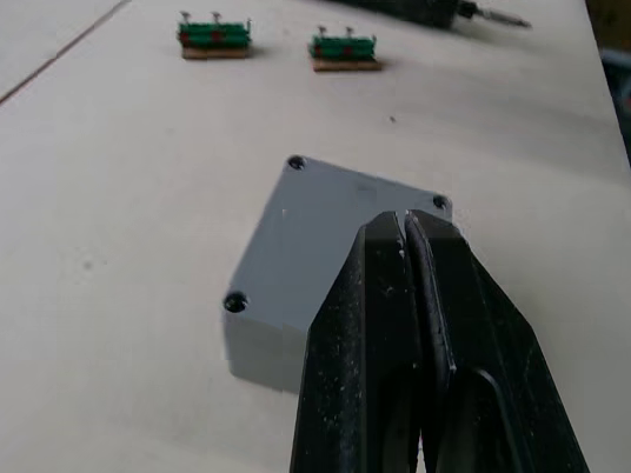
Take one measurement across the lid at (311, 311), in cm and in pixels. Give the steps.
Physical size ≈ 9.4 cm
Opposite edges: (275, 389), (376, 175)
Apparent size = √((376 − 275)² + (389 − 175)²) = 237 px
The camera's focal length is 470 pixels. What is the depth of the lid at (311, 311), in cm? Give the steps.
Distance = focal length × physical size ÷ apparent size = 470 × 9.4 ÷ 237 = 18.6 cm
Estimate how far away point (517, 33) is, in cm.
41.4
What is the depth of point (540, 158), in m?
0.306
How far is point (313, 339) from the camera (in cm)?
6.2
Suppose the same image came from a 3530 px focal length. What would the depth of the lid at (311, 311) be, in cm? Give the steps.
Distance = focal length × physical size ÷ apparent size = 3530 × 9.4 ÷ 237 = 140.0 cm
